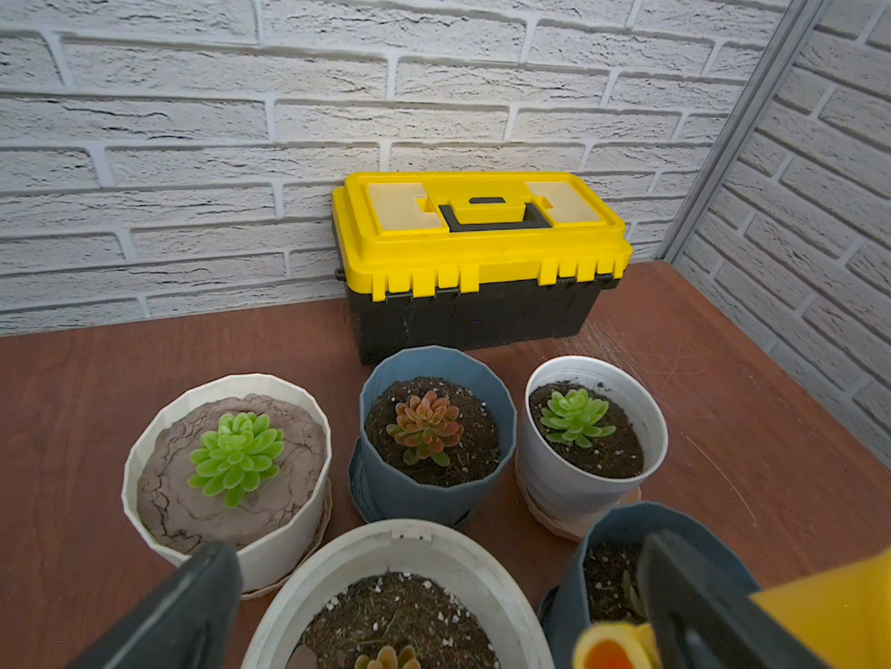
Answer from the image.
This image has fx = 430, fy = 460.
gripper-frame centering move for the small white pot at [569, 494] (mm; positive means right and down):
(112, 221)
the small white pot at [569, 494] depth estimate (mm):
381
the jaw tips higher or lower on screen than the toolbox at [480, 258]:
lower
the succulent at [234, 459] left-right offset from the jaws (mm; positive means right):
-151
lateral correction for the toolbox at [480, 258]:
right
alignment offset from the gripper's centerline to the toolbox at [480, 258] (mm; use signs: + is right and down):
(42, 83)
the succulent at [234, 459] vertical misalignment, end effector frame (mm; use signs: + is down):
144
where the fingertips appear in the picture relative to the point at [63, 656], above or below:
above
